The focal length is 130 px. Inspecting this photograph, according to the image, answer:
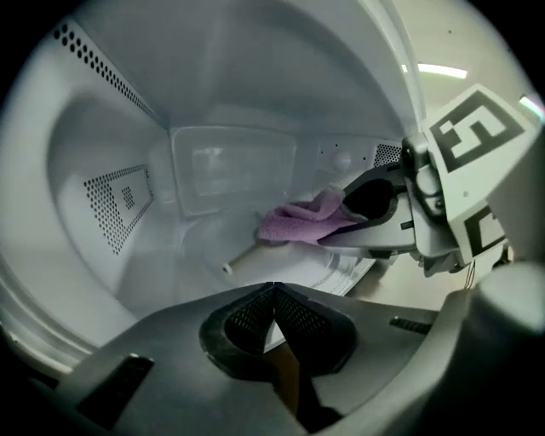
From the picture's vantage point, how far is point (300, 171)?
1.047ft

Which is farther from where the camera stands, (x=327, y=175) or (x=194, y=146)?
(x=327, y=175)

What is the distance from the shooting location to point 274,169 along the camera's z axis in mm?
316

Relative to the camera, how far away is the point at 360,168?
0.627ft

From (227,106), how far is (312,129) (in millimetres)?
175

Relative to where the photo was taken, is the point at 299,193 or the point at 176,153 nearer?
the point at 176,153

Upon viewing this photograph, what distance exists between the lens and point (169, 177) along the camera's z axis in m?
0.179

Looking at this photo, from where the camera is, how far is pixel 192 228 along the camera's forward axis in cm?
22.3

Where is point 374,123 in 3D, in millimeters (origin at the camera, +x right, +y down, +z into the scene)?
(147, -139, 130)

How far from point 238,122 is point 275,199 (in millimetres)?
208

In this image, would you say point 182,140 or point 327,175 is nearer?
point 182,140

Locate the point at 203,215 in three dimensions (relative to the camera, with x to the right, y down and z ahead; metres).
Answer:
(-0.149, -0.007, 0.260)

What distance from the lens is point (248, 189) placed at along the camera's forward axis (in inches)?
11.93

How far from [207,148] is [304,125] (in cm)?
19.9

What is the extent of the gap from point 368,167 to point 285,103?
168 mm

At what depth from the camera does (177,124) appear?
0.154 metres

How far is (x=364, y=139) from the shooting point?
0.171 metres
